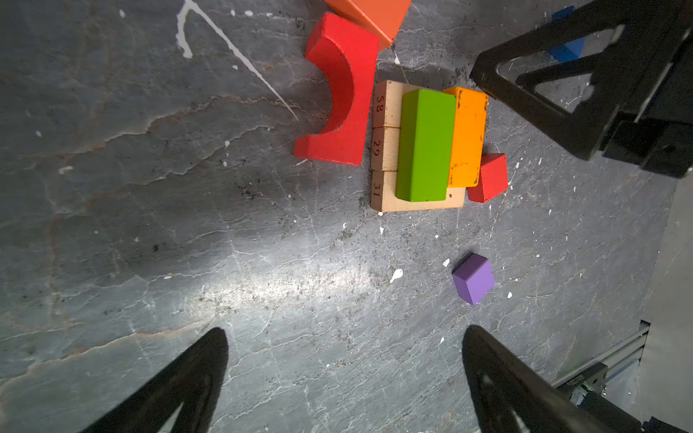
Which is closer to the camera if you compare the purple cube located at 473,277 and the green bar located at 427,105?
The green bar
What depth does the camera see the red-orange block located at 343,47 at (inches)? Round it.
About 4 in
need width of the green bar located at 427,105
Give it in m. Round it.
About 0.03 m
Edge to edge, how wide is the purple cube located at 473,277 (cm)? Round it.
About 4 cm
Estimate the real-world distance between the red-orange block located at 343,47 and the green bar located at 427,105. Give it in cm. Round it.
About 6 cm
